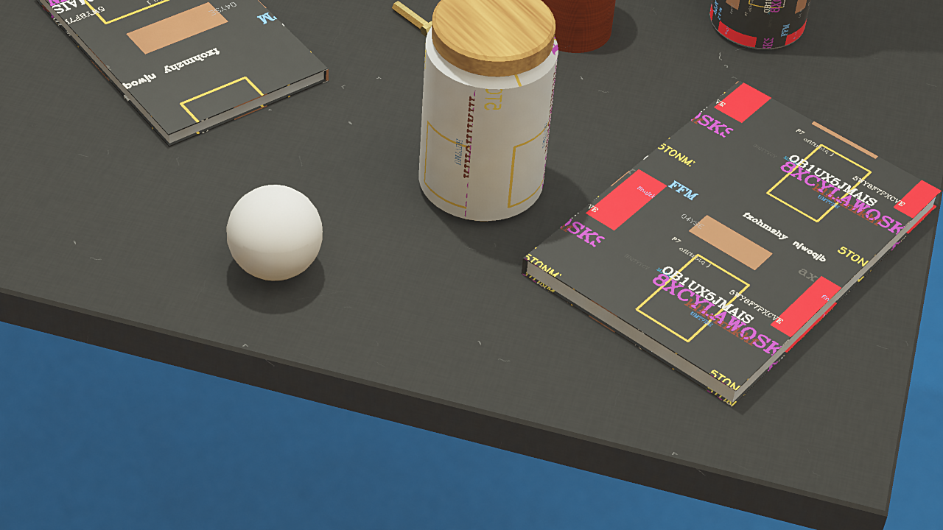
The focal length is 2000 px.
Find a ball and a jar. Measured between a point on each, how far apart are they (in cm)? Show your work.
Ball: pixel (274, 232), depth ≈ 115.0 cm
Jar: pixel (487, 106), depth ≈ 116.2 cm
Offset across the image ≈ 14.3 cm
Depth offset = 116.2 - 115.0 = 1.2 cm
Distance = sqrt(offset across the image^2 + depth offset^2) = sqrt(14.3^2 + 1.2^2) = 14.4 cm
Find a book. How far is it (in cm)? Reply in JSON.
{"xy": [731, 239], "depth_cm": 121.6}
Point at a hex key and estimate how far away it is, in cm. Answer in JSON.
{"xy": [412, 18], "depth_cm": 136.4}
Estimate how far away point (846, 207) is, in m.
1.242
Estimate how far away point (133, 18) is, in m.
1.338
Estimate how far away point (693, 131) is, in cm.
128.5
